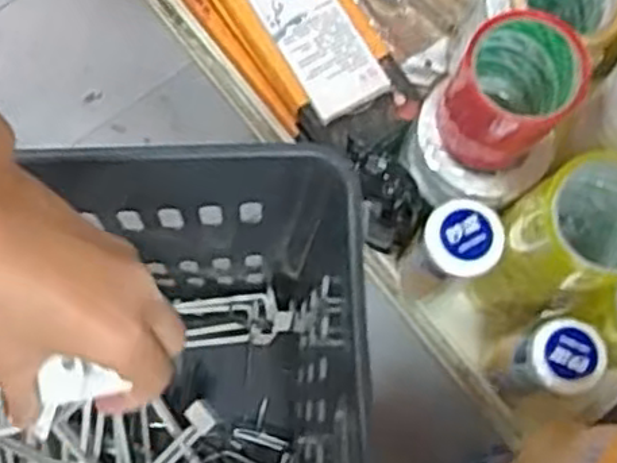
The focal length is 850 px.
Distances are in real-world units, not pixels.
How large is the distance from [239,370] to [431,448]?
8.88 inches

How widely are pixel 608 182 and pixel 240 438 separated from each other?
447 mm

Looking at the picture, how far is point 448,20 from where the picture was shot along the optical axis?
878 mm

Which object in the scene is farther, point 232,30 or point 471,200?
point 232,30

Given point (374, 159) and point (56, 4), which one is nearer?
point (374, 159)

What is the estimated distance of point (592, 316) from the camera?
70.4cm

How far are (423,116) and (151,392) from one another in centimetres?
42.0

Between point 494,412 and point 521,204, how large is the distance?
242 millimetres

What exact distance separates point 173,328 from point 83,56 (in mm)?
753

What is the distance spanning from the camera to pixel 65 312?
32.3 cm

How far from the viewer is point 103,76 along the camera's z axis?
1039 mm

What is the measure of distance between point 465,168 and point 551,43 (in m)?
0.125

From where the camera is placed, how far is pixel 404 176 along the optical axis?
0.770m

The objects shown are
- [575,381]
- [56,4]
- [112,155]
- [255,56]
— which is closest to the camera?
[112,155]

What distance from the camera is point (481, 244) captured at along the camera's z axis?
27.03 inches

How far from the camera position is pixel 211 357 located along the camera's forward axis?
0.891 m

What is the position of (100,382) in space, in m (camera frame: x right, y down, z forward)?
(-0.093, 0.067, 0.377)

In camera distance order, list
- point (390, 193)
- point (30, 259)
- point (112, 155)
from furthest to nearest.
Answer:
point (390, 193), point (112, 155), point (30, 259)

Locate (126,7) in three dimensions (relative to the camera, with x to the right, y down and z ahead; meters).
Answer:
(-0.229, -0.281, 1.061)

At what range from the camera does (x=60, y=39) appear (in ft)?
3.452

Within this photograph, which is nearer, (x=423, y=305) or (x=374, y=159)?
(x=374, y=159)

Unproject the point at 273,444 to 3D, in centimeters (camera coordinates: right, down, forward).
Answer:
(-3.6, 21.6, 86.2)

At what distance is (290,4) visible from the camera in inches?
32.46
